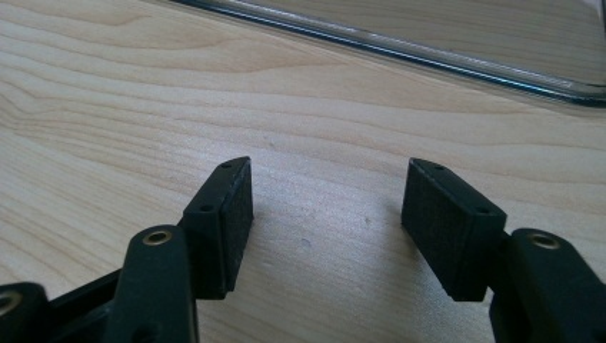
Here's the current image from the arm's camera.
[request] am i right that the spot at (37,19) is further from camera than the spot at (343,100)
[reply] yes
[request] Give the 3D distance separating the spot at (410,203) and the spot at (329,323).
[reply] around 4.3cm
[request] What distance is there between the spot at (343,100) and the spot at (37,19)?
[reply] around 16.7cm
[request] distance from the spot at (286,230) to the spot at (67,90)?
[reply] around 11.8cm
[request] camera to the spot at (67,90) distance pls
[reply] around 13.7cm
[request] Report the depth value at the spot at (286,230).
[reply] around 10.5cm
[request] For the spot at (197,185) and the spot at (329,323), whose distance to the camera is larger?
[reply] the spot at (197,185)
